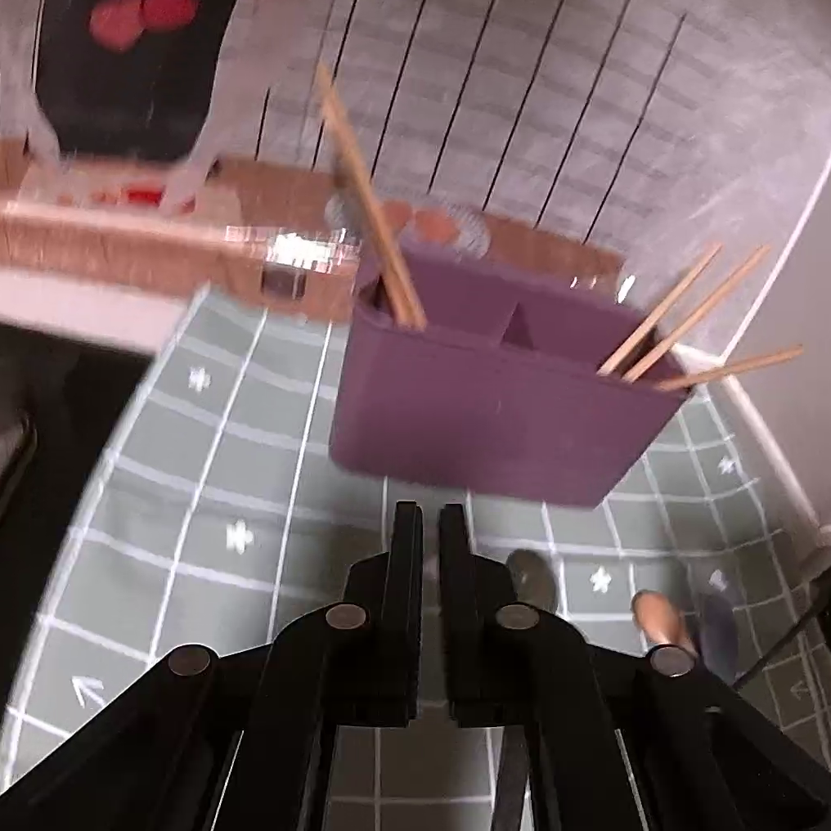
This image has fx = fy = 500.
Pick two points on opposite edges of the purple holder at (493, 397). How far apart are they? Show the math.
True size ≈ 13.2 cm
Edge pixels: (493, 494), (534, 275)
Apparent size = √((534 - 493)² + (494 - 275)²) = 223 px
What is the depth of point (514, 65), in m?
0.270
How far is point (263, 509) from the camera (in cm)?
24.4
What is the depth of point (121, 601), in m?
0.177
